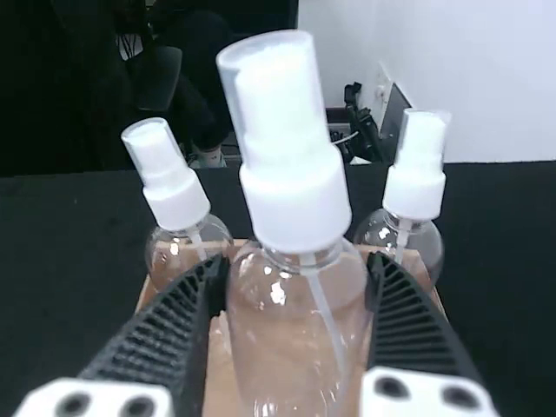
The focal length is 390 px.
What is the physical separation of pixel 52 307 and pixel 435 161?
24.4cm

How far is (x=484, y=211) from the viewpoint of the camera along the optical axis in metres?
0.32

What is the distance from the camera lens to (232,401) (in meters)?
0.22

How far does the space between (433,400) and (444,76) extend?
93.8cm

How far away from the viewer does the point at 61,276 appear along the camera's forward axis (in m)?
0.27

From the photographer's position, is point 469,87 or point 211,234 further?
point 469,87

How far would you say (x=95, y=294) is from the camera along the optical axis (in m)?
0.26

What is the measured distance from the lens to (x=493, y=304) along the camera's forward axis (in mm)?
265

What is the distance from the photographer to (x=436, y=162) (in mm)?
158

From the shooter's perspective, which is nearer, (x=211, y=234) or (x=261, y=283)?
(x=261, y=283)

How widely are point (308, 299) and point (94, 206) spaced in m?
0.27

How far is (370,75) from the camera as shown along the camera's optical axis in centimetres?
134.1

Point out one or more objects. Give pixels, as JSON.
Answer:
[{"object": "capped bottle", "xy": [292, 182]}]

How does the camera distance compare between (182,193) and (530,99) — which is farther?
(530,99)

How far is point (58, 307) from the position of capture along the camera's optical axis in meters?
0.26

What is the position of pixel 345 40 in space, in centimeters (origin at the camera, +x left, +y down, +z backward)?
(-24.8, -56.4, -135.5)

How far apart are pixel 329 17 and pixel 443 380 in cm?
142.0

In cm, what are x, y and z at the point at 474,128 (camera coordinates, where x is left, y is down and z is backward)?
(-40.2, -15.3, -78.9)
